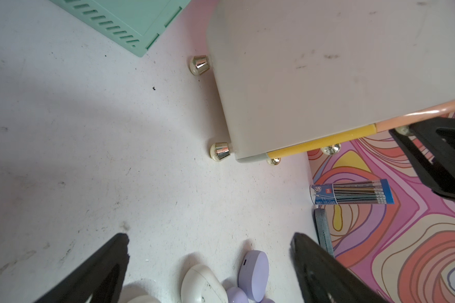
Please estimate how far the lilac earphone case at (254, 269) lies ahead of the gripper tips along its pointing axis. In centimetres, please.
7.7
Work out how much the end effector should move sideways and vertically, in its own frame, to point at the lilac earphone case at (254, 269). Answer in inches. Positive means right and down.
2.4, 6.2
